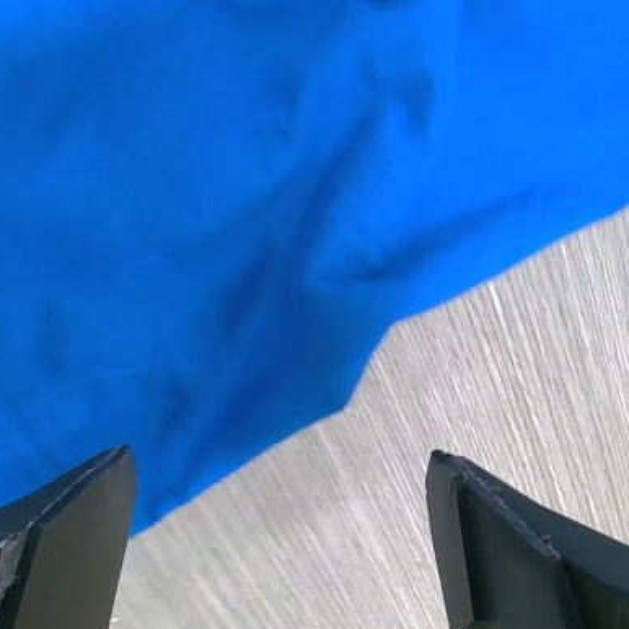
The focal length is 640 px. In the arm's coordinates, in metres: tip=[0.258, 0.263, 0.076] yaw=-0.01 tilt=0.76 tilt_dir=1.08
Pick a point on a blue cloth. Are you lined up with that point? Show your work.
Blue cloth: at (87, 227)
Spot straight below the gripper: (215, 413)
Gap right in the picture ≈ -0.035 m
Gap up in the picture ≈ 0.056 m
Picture right, in the arm's axes = (cos(yaw), sin(yaw)) = (cos(-0.01), sin(-0.01)) = (1.000, -0.010)
Picture up, in the arm's axes = (-sin(yaw), cos(yaw)) = (0.010, 1.000)
Move = gap right × picture right + gap up × picture up = -0.035 × (1.000, -0.010) + 0.056 × (0.010, 1.000) = (-0.034, 0.056) m
New position = tip + move = (0.258, 0.263) + (-0.034, 0.056) = (0.224, 0.319) m
Length of the move = √((-0.034)² + 0.056²) = 0.066 m
Lined up (within 0.02 m)? 0.066 ≥ 0.02, so no
